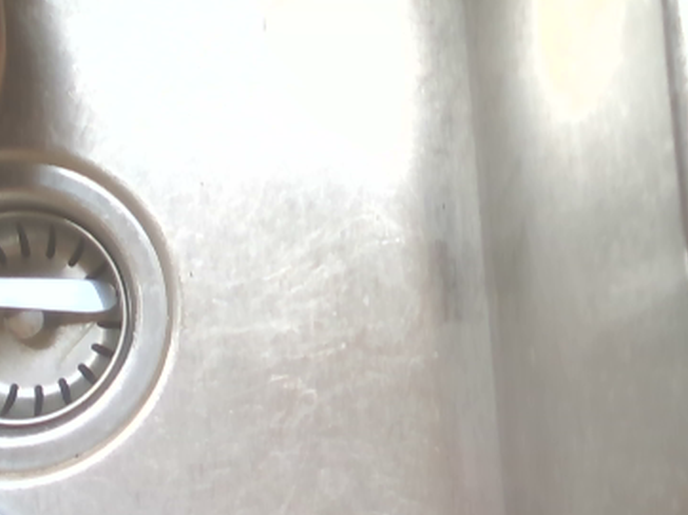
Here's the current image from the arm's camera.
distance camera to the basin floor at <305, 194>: 37.1 cm
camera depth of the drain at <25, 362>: 37.0 cm
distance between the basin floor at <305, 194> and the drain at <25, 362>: 10.6 cm
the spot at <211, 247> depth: 36.8 cm
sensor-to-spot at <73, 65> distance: 37.2 cm
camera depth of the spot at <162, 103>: 37.2 cm
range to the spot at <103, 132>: 37.0 cm
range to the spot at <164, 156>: 37.0 cm
